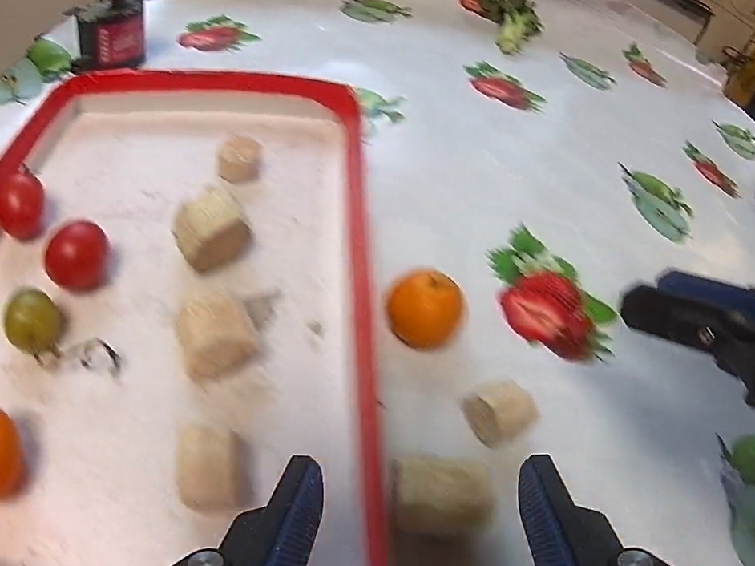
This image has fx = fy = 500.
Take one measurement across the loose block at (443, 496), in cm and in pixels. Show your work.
True size ≈ 3.0 cm
Opposite edges: (443, 456), (443, 539)
Apparent size = 539 - 456 = 83 px
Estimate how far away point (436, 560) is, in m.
0.174
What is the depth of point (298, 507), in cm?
9.7
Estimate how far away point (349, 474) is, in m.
0.184
